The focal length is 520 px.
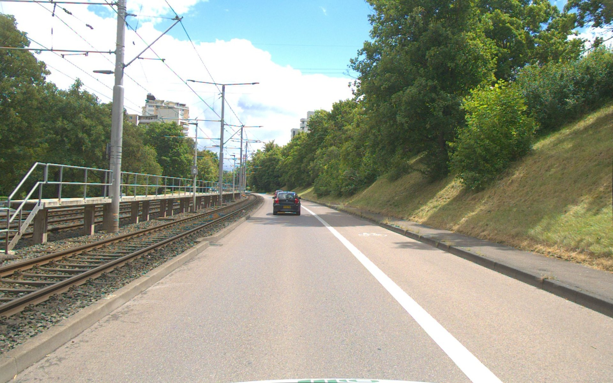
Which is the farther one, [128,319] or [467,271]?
[467,271]

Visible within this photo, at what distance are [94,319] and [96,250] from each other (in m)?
7.38

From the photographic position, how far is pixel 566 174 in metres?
15.8

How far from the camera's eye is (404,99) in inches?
1053

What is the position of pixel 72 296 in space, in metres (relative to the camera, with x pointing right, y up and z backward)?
(-3.44, -1.49, -7.43)

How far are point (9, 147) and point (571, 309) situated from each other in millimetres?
48593

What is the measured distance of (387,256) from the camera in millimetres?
12232

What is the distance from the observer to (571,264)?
32.5 ft

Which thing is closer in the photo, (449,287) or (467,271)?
(449,287)

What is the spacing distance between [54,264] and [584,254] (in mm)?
10653

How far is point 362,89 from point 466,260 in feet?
70.7

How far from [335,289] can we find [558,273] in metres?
3.88

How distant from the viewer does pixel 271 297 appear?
7.47 metres

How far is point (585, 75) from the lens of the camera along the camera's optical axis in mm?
27145

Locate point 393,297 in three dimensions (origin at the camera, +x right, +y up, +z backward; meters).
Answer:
(1.20, -1.53, -7.59)

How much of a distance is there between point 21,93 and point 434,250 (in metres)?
39.4

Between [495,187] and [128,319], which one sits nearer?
[128,319]

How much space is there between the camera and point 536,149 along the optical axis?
68.8 ft

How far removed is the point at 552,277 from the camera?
333 inches

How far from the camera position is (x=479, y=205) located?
19.1 metres

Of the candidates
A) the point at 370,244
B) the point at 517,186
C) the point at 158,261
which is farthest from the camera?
the point at 517,186

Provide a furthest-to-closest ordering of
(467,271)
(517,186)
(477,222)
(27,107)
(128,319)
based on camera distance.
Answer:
1. (27,107)
2. (517,186)
3. (477,222)
4. (467,271)
5. (128,319)

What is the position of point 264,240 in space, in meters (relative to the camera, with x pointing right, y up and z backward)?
(-1.46, -1.53, -15.88)
